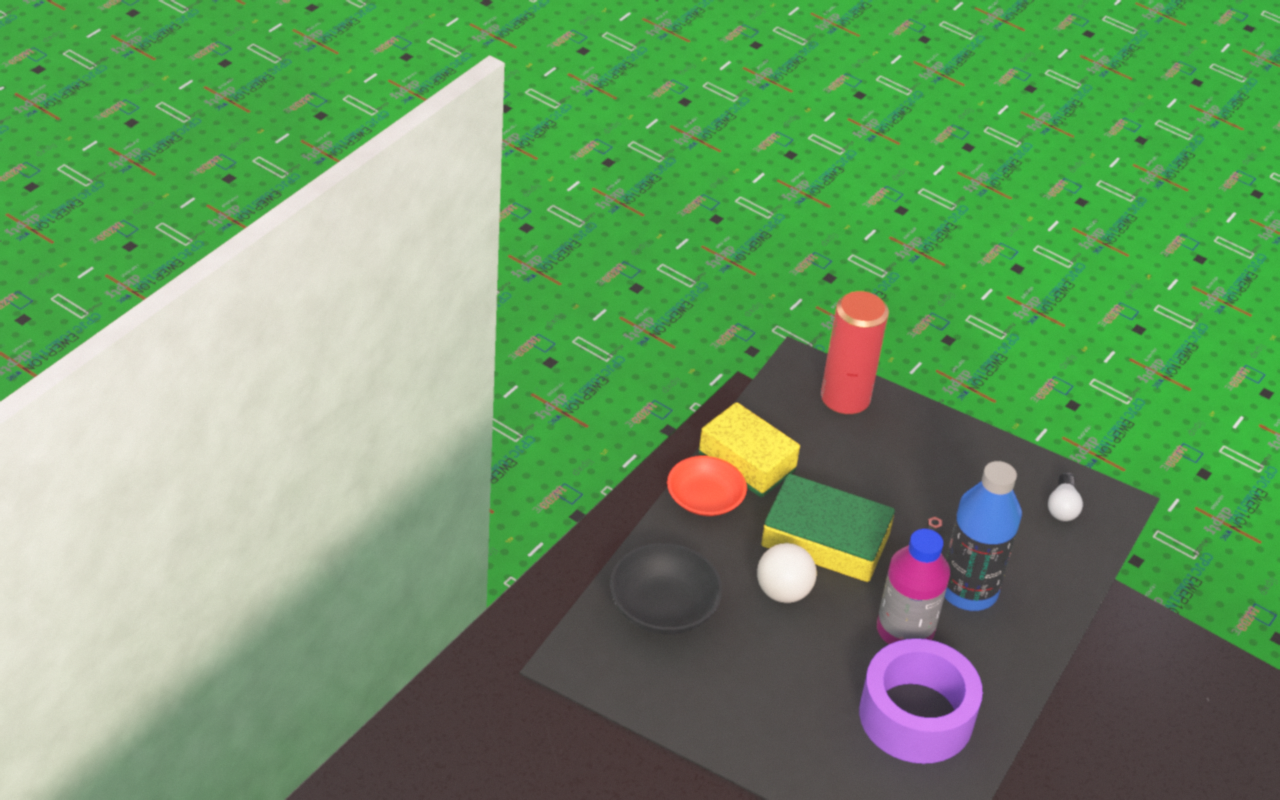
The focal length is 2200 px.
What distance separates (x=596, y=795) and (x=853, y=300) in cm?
59.5

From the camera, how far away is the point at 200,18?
4007mm

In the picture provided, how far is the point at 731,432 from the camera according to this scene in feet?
7.33

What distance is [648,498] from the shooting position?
2219 mm

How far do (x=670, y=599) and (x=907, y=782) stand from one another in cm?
29.2

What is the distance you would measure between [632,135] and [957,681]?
1982 mm

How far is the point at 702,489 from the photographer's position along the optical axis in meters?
2.22

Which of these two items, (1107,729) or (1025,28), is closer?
(1107,729)

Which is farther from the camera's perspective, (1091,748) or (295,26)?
(295,26)

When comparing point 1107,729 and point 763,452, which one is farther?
point 763,452

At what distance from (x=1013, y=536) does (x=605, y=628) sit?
0.40 metres

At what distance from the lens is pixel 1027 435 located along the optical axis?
133.72 inches

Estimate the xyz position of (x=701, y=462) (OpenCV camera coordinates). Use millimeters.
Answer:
(62, 63, 2235)

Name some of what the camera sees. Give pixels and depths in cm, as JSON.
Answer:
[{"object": "sponge", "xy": [750, 448], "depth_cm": 222.0}]

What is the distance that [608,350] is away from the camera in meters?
3.46

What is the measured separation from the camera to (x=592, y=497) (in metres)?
3.24

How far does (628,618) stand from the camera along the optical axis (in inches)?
81.39

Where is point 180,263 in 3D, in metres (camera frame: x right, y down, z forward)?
(-0.739, -0.219, 3.538)
